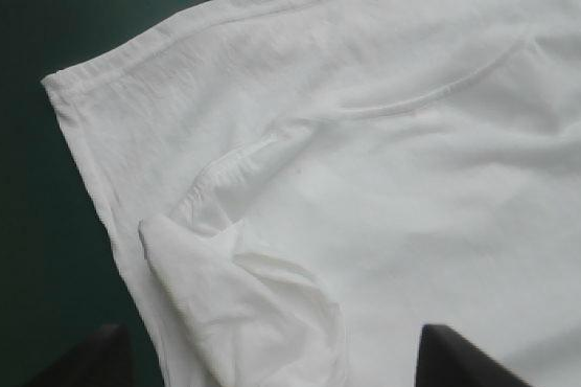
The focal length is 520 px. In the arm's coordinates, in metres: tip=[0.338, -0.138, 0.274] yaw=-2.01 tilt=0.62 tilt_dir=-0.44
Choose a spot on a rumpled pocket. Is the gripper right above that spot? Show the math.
Rumpled pocket: pixel (258, 346)
Spot straight below the gripper: (279, 361)
Error right in the picture: about -0.010 m
Error up in the picture: about 0.007 m
Picture right, in the arm's axes = (cos(yaw), sin(yaw)) = (cos(-2.01), sin(-2.01)) = (-0.425, -0.905)
Picture up, in the arm's axes = (-sin(yaw), cos(yaw)) = (0.905, -0.425)
Move = error right * picture right + error up * picture up = -0.010 * (-0.425, -0.905) + 0.007 * (0.905, -0.425) = (0.011, 0.006) m
Target = tip + move = (0.338, -0.138) + (0.011, 0.006) = (0.349, -0.132) m
Length of the move = sqrt(0.011^2 + 0.006^2) = 0.013 m
Lined up (within 0.02 m)? 0.013 < 0.02, so yes
